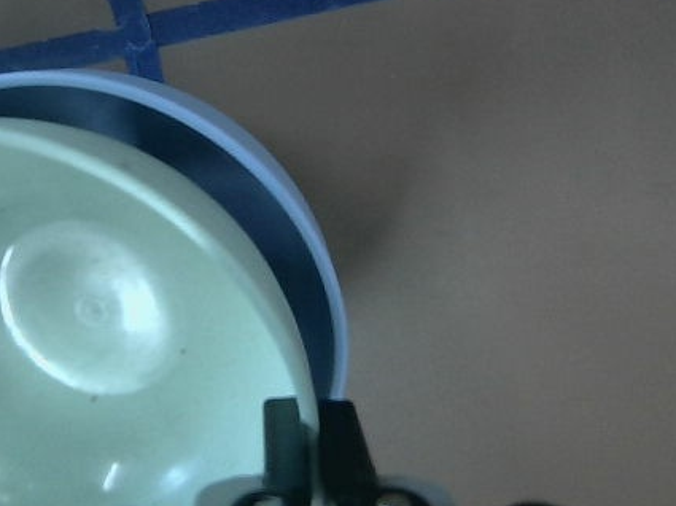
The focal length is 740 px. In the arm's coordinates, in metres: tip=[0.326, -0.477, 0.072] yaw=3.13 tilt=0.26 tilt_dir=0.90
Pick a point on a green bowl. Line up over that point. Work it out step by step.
Green bowl: at (16, 338)
Spot straight below the gripper: (332, 290)
Gap right in the picture ≈ -0.088 m
Gap up in the picture ≈ -0.001 m
Picture right, in the arm's axes = (cos(yaw), sin(yaw)) = (cos(3.13), sin(3.13)) = (-1.000, 0.012)
Picture up, in the arm's axes = (-sin(yaw), cos(yaw)) = (-0.012, -1.000)
Move = gap right × picture right + gap up × picture up = -0.088 × (-1.000, 0.012) + (-0.001) × (-0.012, -1.000) = (0.088, 0.000) m
Target = tip + move = (0.326, -0.477) + (0.088, 0.000) = (0.414, -0.477) m
Length of the move = √(0.088² + 0.000²) = 0.088 m
Lined up to begin with (within 0.02 m)? 0.088 ≥ 0.02, so no
